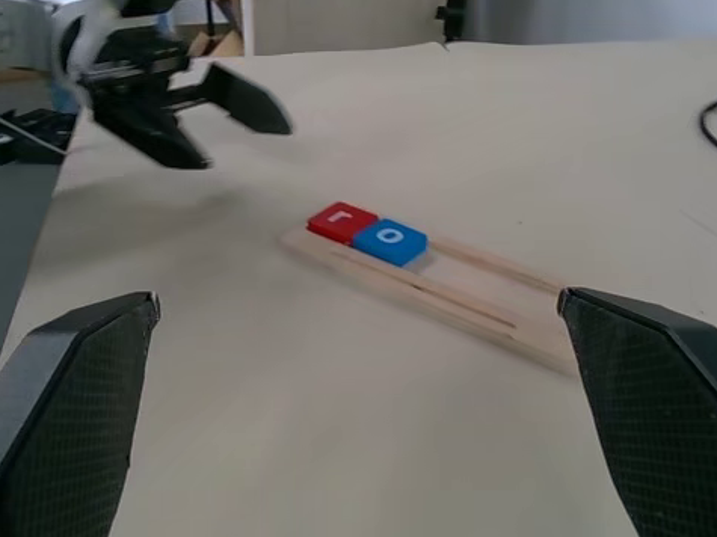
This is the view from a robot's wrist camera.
Point (56, 457) sits 0.06 metres from the camera.
The 3D distance between point (385, 269) and point (56, 457) comes to 0.27 metres.
Point (115, 9) lies at roughly 0.32 metres from the camera.
In this image, point (385, 269) is behind point (566, 296) by roughly 0.22 metres.
From where the picture was taken, point (23, 14) is about 0.35 metres away.
From where the picture was taken, point (516, 248) is about 0.35 metres away.
Looking through the camera, point (127, 112) is about 0.35 metres away.
